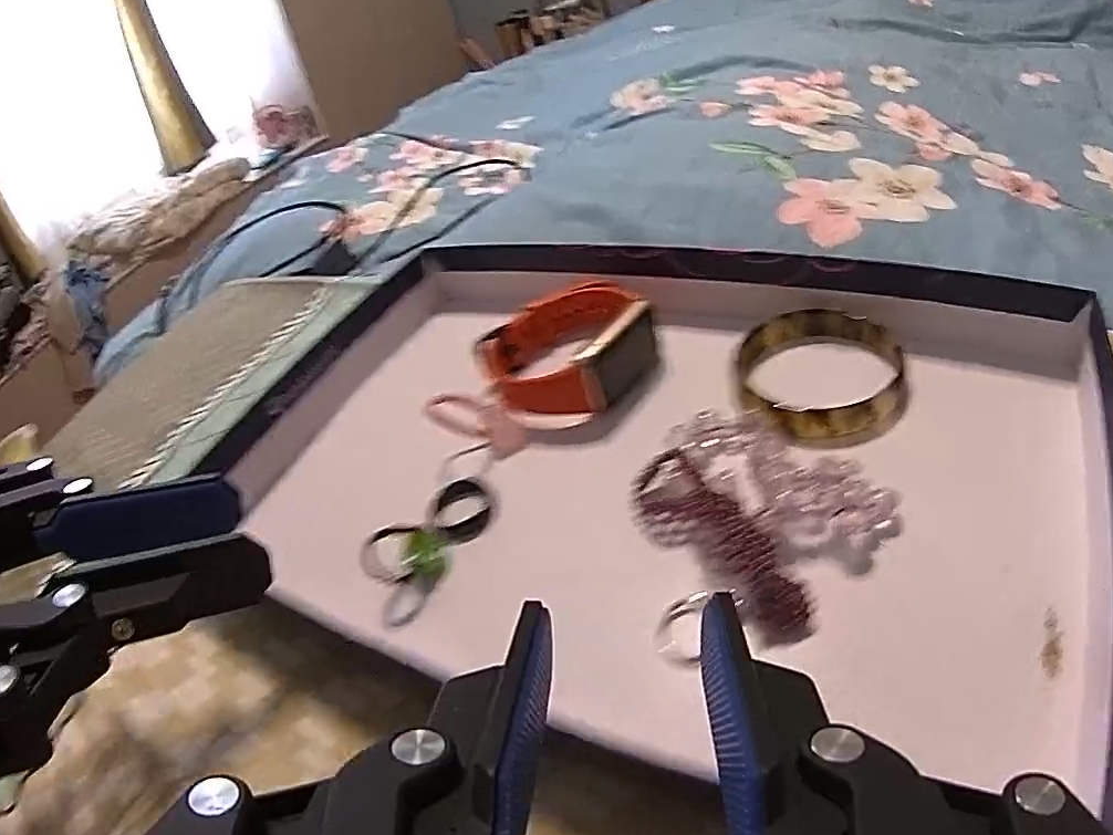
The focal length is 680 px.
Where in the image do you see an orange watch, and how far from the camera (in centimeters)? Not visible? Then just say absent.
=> x=575, y=364, 22.6 cm
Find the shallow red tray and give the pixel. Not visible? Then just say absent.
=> absent
